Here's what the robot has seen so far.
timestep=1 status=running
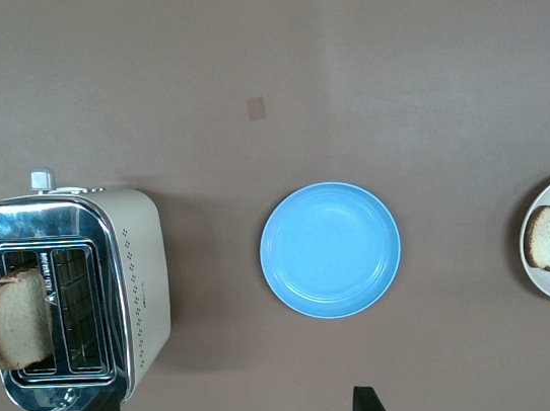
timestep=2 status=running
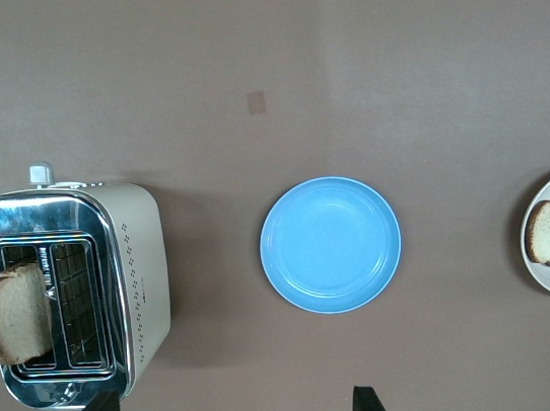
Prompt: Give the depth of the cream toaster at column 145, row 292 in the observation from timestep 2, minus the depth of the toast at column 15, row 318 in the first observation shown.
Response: 82 millimeters

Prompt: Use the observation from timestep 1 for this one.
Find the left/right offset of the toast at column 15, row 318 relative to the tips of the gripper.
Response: left 242 millimeters

